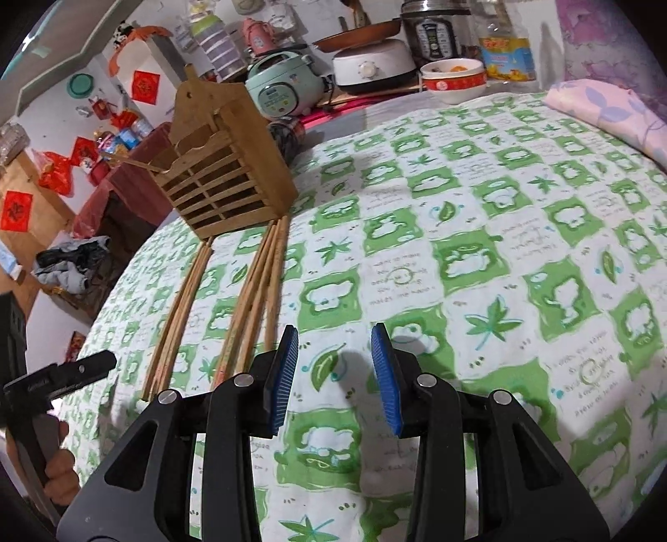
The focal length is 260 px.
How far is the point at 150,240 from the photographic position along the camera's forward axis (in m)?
0.50

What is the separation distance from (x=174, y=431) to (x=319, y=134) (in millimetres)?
507

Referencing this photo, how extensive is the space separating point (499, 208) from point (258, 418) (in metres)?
0.19

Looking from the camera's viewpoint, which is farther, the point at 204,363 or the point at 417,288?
the point at 204,363

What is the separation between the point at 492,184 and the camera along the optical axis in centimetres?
17.2

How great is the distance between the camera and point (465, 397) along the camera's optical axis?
0.07m

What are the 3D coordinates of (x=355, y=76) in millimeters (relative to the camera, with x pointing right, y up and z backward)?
(52, 468, -503)

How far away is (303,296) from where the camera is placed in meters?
0.18

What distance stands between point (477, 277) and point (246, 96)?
10.21 inches

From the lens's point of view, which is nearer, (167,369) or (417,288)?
(417,288)

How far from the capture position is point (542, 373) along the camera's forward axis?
8.1 cm

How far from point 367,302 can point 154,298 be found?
0.28 m

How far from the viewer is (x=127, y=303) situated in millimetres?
311

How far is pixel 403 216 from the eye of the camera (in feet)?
0.62

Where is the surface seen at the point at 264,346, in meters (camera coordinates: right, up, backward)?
(-0.046, -0.052, -0.159)

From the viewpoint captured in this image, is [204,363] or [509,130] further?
[509,130]

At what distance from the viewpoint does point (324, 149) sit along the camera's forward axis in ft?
1.19

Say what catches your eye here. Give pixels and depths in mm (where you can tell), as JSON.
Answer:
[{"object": "dark jar", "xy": [287, 136], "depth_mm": 385}, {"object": "holder", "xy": [225, 167], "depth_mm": 227}, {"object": "bundles", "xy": [254, 292], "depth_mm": 201}, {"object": "pressure cooker", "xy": [435, 29]}, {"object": "bowl", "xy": [454, 79], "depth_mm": 293}, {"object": "oil bottle", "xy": [506, 52]}]
